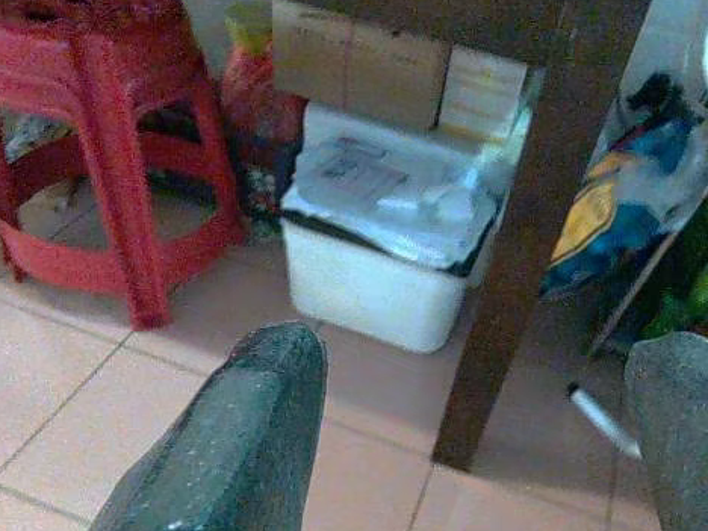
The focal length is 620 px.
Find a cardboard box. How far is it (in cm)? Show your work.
Location: (359, 67)
Edges: (275, 43), (441, 89)
Apparent span = √((441 - 275)² + (89 - 43)²) = 172 px
Actual span ≈ 29.5 cm
Distance = focal length × actual span / apparent span = 620 × 29.5 / 172 = 106.3 cm
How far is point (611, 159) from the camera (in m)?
0.849
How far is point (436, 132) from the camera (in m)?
1.084
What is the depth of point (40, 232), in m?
1.166
